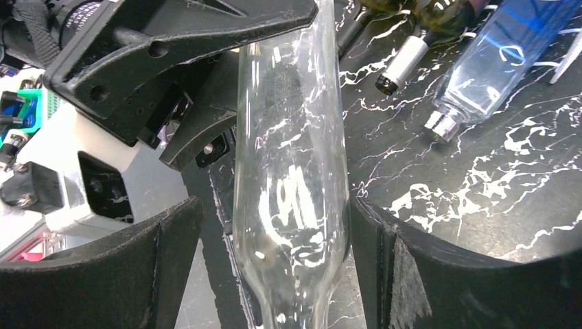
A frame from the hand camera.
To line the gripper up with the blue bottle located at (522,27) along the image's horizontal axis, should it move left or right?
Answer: right
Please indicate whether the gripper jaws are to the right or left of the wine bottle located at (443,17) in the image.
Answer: left
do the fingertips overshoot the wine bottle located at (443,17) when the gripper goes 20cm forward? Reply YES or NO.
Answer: NO
